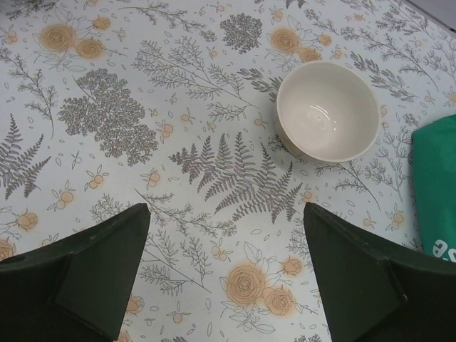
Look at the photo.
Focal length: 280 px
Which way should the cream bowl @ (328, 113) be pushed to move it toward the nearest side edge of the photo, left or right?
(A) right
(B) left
A
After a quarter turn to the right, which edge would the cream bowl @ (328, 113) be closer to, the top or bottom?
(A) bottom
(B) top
A
